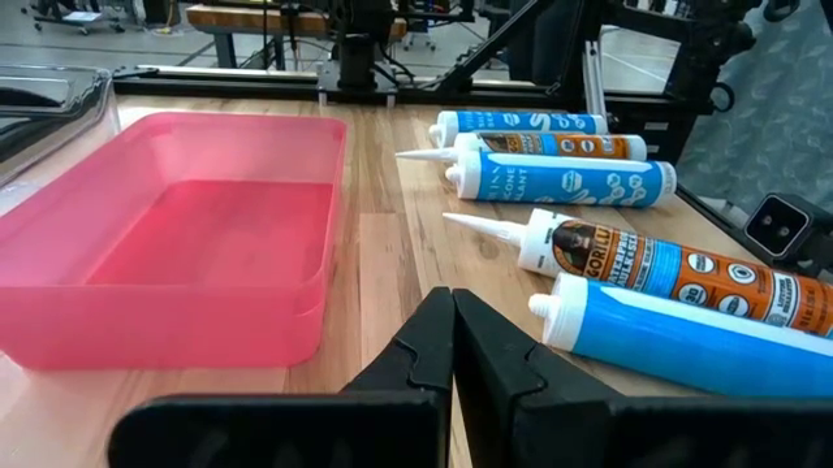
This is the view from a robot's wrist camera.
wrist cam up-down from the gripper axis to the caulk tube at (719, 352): down 9 centimetres
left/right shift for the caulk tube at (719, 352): right 17 centimetres
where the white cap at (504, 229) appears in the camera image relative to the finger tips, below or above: above
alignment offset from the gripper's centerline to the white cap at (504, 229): right 6 centimetres and down 5 centimetres
